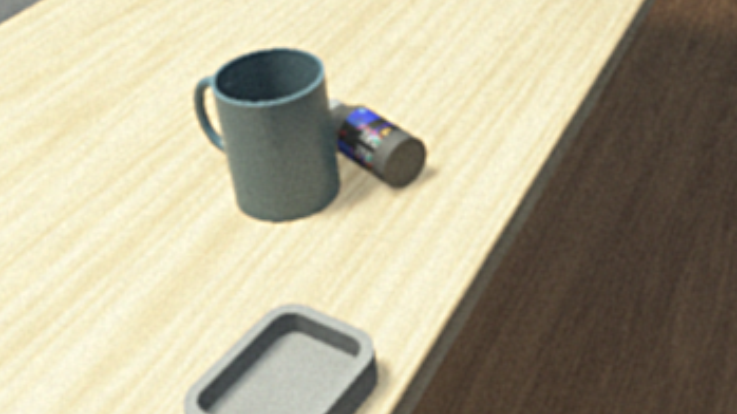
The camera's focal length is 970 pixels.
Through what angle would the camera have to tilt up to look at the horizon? 38°
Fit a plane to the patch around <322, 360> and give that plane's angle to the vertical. 90°
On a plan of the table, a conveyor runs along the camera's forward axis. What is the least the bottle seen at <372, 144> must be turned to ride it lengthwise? 34°
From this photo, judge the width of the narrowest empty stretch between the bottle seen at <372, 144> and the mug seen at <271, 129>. 0.2 inches
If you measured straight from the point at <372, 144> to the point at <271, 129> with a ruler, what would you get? 3.5 inches
